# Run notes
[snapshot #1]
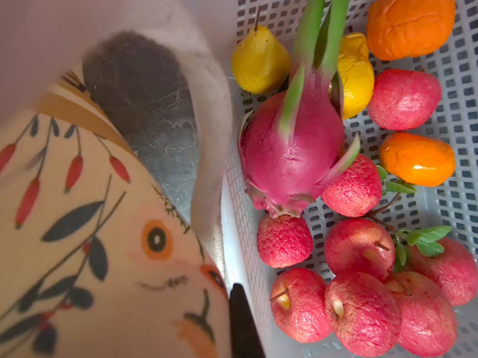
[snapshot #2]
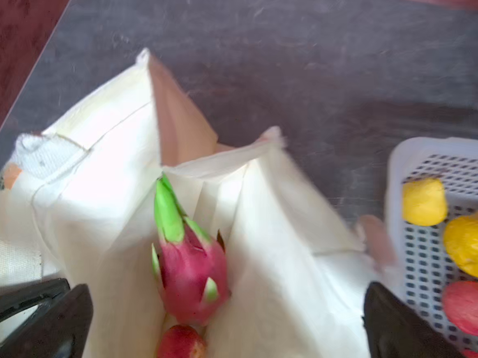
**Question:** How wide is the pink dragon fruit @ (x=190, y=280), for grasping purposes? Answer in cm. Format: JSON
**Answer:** {"answer_cm": 7.5}

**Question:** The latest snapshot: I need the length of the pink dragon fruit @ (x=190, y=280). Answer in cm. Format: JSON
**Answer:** {"answer_cm": 15.9}

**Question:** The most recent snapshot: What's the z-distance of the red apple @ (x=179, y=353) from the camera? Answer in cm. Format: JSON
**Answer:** {"answer_cm": 31.8}

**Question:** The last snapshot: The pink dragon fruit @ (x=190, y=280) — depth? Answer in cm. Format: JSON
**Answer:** {"answer_cm": 30.5}

